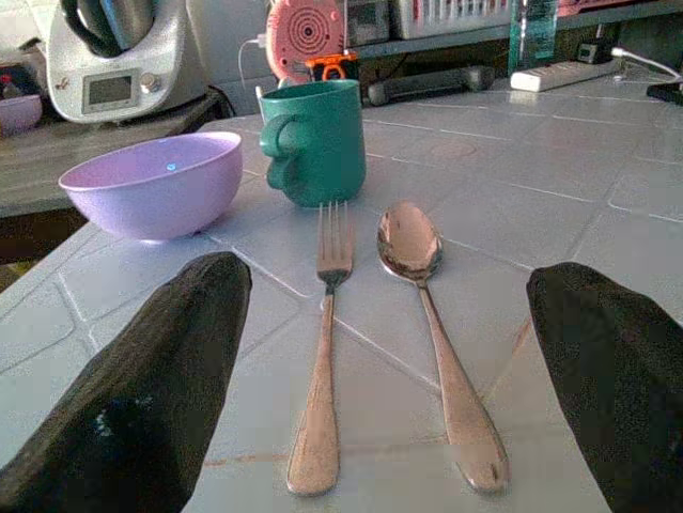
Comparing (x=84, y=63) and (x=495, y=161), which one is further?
(x=84, y=63)

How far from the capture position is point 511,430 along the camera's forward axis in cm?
16.0

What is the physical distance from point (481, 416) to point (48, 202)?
55.2cm

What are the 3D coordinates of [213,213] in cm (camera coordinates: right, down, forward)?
(-9.9, -3.3, 33.4)

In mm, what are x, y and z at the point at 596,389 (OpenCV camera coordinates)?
(44, 23, 75)

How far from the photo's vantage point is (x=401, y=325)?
22.0 centimetres

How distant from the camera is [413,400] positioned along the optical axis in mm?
178

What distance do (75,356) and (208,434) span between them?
19.9 cm

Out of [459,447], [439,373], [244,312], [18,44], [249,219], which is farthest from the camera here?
[18,44]

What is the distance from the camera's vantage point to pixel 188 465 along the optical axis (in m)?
0.071

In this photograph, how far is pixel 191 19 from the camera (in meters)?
1.007

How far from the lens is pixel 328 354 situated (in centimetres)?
20.9

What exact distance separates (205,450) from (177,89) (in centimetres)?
90.3

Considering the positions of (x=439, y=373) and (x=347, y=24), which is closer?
(x=439, y=373)

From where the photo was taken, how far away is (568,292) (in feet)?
0.277

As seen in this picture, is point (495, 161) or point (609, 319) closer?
point (609, 319)

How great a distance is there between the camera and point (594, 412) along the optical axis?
76 mm

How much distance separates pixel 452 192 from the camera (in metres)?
0.353

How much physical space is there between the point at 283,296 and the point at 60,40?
0.931 m

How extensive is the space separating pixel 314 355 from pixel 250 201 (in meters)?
0.222

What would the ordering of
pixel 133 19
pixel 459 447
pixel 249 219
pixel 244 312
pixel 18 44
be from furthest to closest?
pixel 18 44 → pixel 133 19 → pixel 249 219 → pixel 459 447 → pixel 244 312

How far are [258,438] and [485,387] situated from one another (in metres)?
0.094

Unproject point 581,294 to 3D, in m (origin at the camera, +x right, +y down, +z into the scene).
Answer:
(0.045, 0.007, 0.081)
